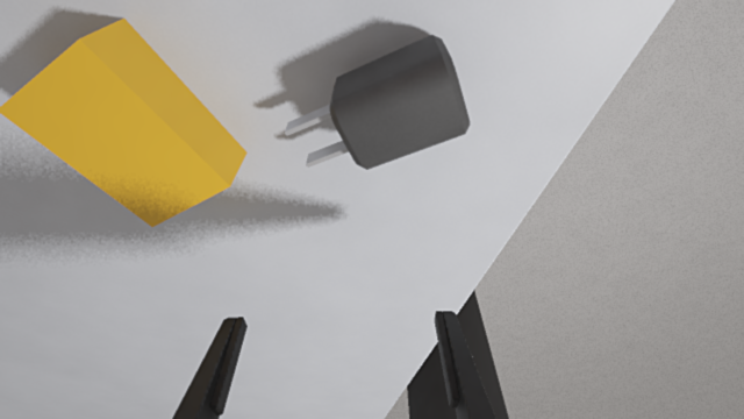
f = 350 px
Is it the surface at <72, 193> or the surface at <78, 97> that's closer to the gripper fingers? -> the surface at <78, 97>
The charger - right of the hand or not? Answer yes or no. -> yes
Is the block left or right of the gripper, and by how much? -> 59 mm left
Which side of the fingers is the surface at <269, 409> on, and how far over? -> 74 mm left
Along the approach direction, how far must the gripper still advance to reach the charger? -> 21 mm
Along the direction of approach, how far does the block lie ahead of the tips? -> 30 mm
